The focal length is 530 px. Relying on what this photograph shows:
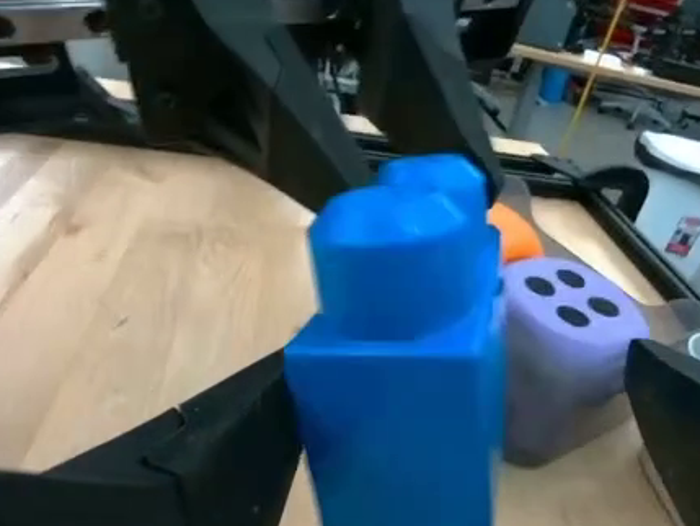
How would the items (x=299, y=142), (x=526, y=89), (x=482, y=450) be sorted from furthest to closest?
(x=526, y=89) > (x=299, y=142) > (x=482, y=450)

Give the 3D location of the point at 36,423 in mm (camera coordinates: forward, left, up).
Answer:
(267, 147, -76)

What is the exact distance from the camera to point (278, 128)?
118 millimetres

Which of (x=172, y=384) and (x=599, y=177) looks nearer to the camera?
(x=172, y=384)

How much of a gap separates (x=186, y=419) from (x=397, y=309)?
3.3 cm

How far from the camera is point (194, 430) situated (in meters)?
0.07

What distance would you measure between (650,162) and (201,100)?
79.75 inches

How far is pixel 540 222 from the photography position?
530 mm

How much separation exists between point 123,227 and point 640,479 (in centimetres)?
38.8

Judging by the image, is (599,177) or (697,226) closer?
(599,177)

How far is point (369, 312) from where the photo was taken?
0.264ft

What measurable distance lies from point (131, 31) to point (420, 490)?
0.11 metres

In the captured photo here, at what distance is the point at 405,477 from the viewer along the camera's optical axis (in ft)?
0.28

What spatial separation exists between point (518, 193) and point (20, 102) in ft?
1.04

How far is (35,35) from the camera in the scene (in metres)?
0.13

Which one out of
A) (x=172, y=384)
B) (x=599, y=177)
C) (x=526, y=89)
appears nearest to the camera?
(x=172, y=384)

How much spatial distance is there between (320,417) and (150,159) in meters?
0.48

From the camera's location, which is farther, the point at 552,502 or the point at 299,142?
the point at 552,502

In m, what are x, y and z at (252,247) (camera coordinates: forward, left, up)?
(0.417, 0.073, 0.012)

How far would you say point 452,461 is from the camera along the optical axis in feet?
0.27

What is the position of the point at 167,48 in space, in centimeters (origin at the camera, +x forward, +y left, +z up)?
(12.9, 4.2, 5.0)

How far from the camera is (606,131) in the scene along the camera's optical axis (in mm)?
3678

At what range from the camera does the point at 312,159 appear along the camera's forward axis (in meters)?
0.11
